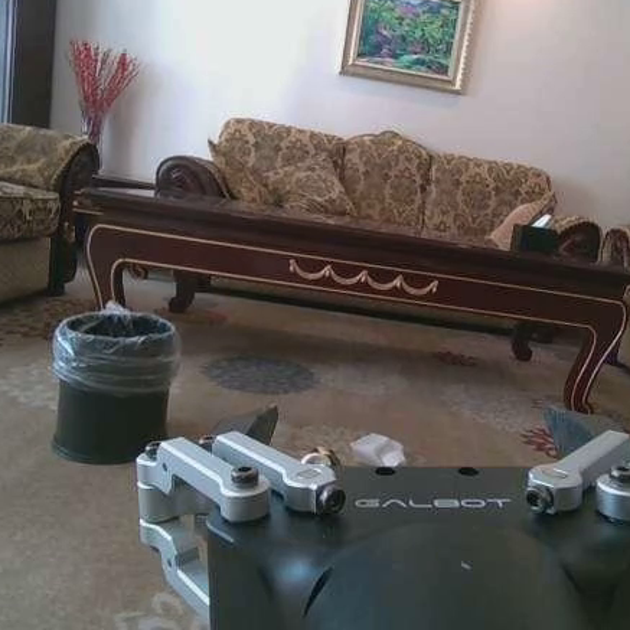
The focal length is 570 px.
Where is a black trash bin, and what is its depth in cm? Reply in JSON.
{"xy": [114, 356], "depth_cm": 109.6}
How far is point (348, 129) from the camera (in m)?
3.69
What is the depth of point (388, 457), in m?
1.30
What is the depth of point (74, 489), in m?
1.03
